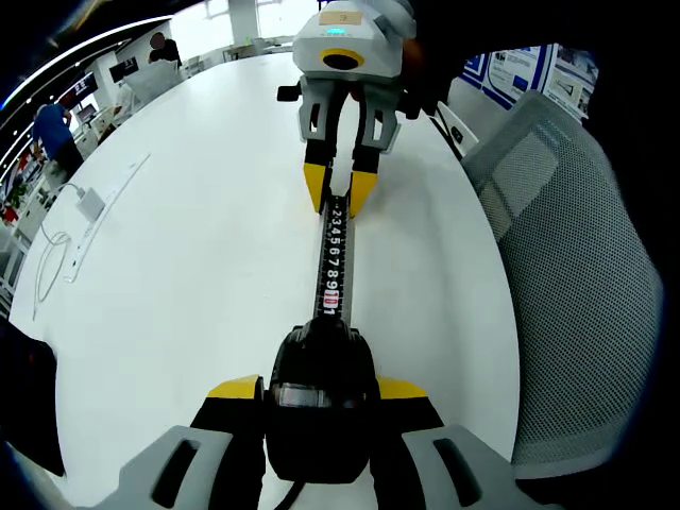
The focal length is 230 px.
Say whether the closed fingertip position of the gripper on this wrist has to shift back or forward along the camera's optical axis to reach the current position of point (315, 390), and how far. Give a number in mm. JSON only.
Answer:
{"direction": "back", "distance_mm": 41}

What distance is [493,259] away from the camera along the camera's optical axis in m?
0.20

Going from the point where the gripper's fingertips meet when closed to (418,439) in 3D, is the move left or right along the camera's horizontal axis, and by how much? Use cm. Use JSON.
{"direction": "right", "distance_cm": 2.5}

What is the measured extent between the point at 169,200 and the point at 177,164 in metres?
0.10

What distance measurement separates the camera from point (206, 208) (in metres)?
0.23

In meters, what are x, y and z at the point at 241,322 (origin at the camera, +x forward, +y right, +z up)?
(0.169, -0.069, -0.042)

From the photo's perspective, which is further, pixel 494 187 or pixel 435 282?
pixel 494 187

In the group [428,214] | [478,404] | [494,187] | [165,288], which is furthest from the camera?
[494,187]

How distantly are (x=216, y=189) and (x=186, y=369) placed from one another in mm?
205

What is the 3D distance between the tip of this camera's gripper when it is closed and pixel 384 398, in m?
0.04

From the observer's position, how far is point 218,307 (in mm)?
174

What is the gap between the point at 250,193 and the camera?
0.776 ft

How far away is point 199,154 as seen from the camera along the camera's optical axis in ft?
0.94

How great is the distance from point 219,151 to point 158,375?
1.025 ft

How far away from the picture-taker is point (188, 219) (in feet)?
0.72

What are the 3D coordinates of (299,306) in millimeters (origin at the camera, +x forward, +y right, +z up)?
(176, -23, -29)

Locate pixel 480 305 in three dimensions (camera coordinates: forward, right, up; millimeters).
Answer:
(178, 145, -34)

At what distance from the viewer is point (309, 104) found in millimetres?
160

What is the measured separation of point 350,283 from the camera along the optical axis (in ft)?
0.61

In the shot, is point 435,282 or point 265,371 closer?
point 265,371

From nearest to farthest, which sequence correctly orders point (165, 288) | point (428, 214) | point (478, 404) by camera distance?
point (478, 404) < point (165, 288) < point (428, 214)

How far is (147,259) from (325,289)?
0.20m

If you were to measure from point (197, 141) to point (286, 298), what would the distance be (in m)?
0.35

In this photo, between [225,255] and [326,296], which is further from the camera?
[225,255]

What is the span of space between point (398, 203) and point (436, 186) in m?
0.07

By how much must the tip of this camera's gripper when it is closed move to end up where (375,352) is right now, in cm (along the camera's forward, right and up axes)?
(4.5, 3.3, -0.4)

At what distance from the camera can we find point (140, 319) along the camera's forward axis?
16.3 cm
